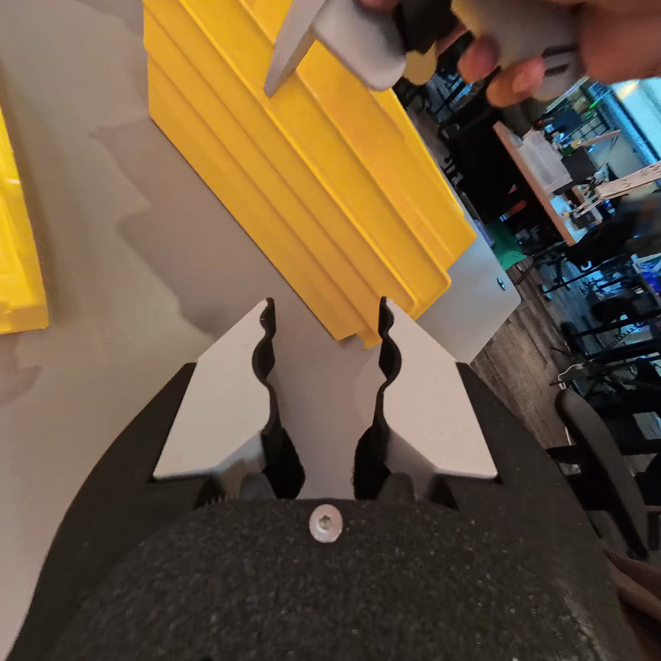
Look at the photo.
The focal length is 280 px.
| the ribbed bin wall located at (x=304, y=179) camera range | 188 millimeters. |
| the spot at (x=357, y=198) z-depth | 178 millimeters. |
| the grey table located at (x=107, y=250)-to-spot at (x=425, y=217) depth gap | 97 millimeters. |
